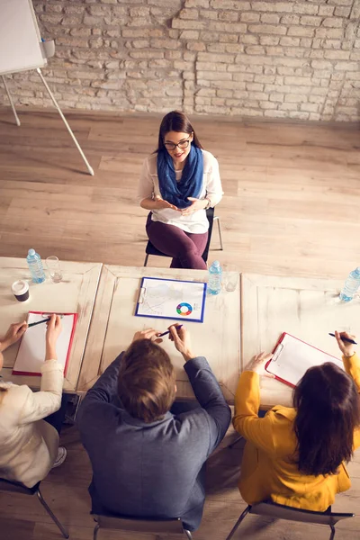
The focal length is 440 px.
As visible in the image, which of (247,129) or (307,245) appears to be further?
(247,129)

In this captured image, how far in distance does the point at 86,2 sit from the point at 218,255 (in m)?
2.41

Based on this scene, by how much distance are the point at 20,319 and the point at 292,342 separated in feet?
4.45

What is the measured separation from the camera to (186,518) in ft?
6.06

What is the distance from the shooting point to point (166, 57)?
3.95 meters

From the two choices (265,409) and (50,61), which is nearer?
(265,409)

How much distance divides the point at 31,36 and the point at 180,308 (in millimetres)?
2509

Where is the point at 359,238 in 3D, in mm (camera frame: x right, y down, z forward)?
(1457, -259, 3557)

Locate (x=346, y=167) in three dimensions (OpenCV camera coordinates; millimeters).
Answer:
(1526, -938, 4027)

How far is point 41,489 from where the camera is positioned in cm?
247

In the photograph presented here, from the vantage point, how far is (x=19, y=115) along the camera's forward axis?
4523 mm

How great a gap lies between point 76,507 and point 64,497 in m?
0.09

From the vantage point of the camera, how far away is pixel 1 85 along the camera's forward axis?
4.39m

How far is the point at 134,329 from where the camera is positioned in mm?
2174

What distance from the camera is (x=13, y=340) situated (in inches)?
82.7

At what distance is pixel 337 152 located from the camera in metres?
4.13

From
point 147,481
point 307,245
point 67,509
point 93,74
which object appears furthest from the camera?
point 93,74

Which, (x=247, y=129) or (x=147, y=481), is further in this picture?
(x=247, y=129)

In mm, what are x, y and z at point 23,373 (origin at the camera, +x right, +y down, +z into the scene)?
(-726, 483, 2037)

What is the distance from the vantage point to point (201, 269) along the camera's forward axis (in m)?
2.65

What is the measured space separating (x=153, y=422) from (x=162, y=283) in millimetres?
908

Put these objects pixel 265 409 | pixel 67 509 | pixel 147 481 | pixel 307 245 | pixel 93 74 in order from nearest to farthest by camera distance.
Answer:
pixel 147 481
pixel 265 409
pixel 67 509
pixel 307 245
pixel 93 74

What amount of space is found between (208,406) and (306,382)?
1.49 feet
